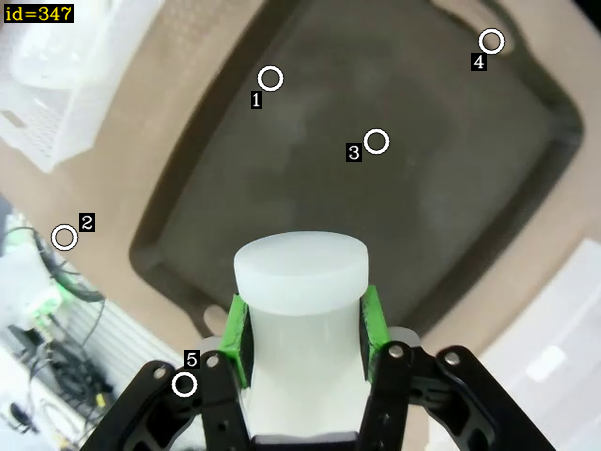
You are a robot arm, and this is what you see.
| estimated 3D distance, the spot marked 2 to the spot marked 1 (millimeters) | 325 |
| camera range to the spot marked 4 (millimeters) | 222 |
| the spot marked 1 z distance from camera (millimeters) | 266 |
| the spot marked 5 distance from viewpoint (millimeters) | 96 |
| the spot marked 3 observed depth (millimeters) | 272 |
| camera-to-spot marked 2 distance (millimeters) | 365 |
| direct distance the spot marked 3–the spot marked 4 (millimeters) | 139 |
